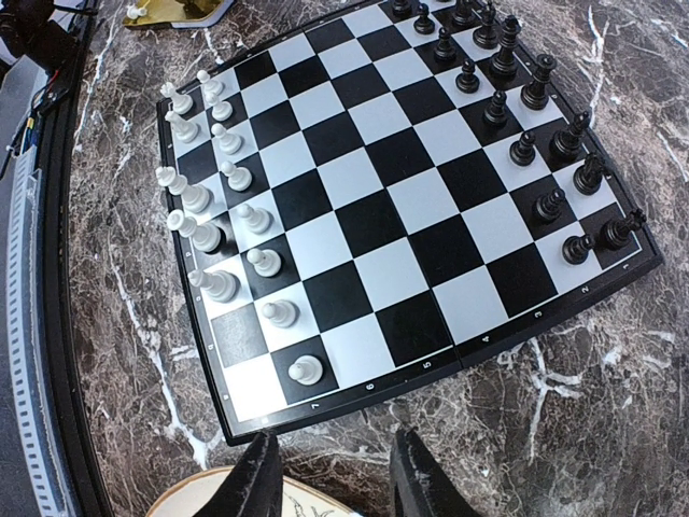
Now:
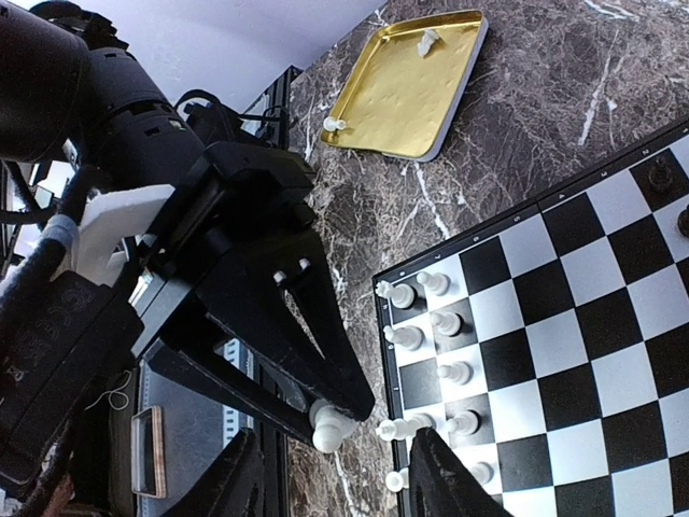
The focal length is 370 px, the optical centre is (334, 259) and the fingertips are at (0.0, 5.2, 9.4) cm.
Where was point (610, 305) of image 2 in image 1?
[360, 74]
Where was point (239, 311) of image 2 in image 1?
out of view
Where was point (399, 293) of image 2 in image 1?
[180, 98]
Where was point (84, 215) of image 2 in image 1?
out of view
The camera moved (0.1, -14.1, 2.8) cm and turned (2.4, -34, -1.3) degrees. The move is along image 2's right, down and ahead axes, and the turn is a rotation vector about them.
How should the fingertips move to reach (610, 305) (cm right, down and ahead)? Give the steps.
In image 1: (360, 74)
Lens distortion: too large to triangulate
Depth ≈ 15.9 cm
Right of the camera ≈ 14.8 cm
Down from the camera ≈ 2.4 cm
From the fingertips = (right, down, depth) − fingertips = (14.8, 2.4, 15.9) − (0.0, 5.2, 9.4) = (14.8, -2.8, 6.5) cm
Would closing now pinch that exact spot? no
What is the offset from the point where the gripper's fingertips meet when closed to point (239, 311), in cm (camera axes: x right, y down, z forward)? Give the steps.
In image 1: out of view, so can't triangulate
Depth ≈ 11.1 cm
Right of the camera = (x − centre x) × depth ÷ focal length = (239 − 334) × 11.1 ÷ 370 = -2.9 cm
Down from the camera = (y − centre y) × depth ÷ focal length = (311 − 259) × 11.1 ÷ 370 = 1.6 cm
From the fingertips = (right, down, depth) − fingertips = (-2.9, 1.6, 11.1) − (0.0, 5.2, 9.4) = (-2.9, -3.6, 1.7) cm
Would closing now pinch that exact spot? no
